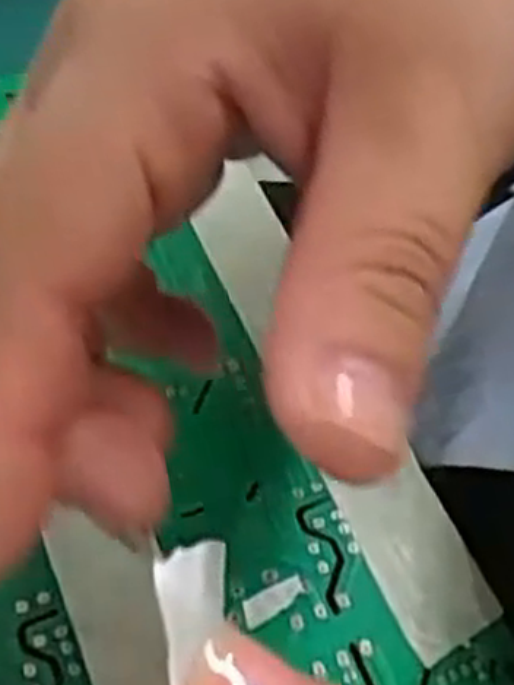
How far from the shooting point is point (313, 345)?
135 millimetres

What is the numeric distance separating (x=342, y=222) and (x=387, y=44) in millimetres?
26

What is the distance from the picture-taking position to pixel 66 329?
0.146 m

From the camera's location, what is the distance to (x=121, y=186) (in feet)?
0.468

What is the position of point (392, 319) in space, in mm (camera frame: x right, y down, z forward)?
(17, -3, 138)

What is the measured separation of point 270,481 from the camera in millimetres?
236

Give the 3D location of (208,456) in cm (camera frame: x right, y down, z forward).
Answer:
(-1.0, 2.4, 23.9)

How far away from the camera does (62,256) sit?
14.3cm

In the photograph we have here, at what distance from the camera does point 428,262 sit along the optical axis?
141mm

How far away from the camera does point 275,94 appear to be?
0.148 m

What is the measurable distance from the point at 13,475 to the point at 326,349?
4.5 centimetres

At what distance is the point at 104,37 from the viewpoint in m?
0.143

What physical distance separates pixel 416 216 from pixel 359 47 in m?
0.025

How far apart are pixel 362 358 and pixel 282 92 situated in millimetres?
40

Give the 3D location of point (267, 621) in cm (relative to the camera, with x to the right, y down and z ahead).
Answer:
(0.2, 5.3, 22.0)

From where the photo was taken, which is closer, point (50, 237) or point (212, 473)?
point (50, 237)

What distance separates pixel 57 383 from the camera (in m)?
0.148

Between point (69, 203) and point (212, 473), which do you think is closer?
point (69, 203)

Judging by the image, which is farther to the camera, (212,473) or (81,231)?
(212,473)

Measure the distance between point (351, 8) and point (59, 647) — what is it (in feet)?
0.441
